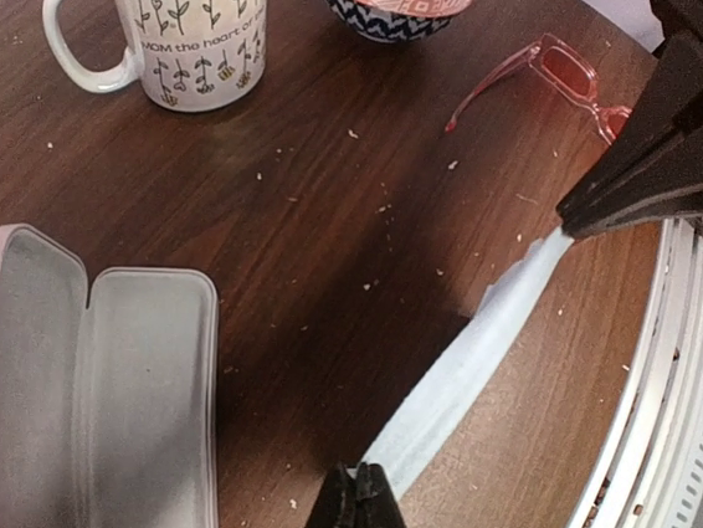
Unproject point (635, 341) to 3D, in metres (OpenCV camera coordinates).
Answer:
(0.202, 0.054, 0.247)

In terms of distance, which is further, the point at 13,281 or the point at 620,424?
the point at 620,424

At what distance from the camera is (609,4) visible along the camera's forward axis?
40.2 cm

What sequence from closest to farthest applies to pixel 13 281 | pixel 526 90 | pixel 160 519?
1. pixel 13 281
2. pixel 160 519
3. pixel 526 90

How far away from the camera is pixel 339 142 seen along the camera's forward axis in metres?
0.257

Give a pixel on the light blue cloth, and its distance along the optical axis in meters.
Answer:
(486, 350), 0.111 meters

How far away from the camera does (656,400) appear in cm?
23.5

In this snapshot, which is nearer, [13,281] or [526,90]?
[13,281]

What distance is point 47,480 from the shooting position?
0.140 metres

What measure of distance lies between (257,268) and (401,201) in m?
0.095

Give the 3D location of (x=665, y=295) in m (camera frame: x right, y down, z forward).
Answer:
(0.247, 0.024, 0.266)

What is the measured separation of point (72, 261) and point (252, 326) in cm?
9.9

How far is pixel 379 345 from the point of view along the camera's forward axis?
219 mm

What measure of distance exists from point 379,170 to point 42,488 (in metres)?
0.254

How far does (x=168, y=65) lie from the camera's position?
0.199 metres

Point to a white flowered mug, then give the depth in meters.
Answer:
(198, 24), 0.176 meters

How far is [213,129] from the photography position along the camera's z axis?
0.808 feet

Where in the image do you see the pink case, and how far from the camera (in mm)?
(86, 390), 177 mm

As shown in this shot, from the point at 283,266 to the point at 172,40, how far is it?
5.38 inches

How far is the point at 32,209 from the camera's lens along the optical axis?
20.9cm
